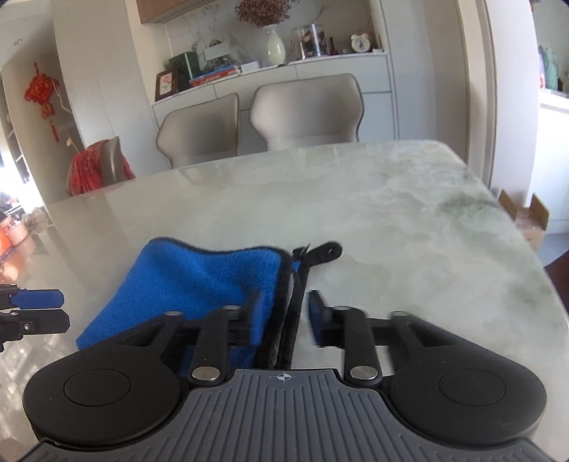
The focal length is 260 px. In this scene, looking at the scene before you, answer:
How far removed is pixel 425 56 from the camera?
748 millimetres

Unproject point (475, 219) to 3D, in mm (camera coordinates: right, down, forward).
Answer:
(257, -24, 294)

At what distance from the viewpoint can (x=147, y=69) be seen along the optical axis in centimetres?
107.9

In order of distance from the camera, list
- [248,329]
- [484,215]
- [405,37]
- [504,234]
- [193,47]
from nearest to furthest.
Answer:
[248,329], [504,234], [484,215], [405,37], [193,47]

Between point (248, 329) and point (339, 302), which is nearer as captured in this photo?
point (248, 329)

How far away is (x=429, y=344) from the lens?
0.07 metres

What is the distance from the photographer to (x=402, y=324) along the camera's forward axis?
0.08 meters

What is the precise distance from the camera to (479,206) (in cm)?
31.3

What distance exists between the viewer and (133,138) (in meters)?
1.34

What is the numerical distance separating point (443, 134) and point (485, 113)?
229 millimetres

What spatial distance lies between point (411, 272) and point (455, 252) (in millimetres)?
63

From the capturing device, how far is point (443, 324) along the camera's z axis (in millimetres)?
196

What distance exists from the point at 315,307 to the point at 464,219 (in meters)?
0.31

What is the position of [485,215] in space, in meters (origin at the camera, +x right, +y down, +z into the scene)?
(0.276, -0.029, 0.291)

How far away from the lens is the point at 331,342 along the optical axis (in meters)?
0.09

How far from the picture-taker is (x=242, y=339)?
90mm

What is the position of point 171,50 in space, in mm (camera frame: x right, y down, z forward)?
(-661, -1077, 1153)

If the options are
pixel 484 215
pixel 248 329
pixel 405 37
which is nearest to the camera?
pixel 248 329

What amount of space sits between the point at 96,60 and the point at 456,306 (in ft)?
6.62

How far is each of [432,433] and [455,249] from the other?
287mm

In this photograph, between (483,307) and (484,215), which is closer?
(483,307)

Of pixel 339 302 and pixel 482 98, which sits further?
pixel 482 98

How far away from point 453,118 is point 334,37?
718mm
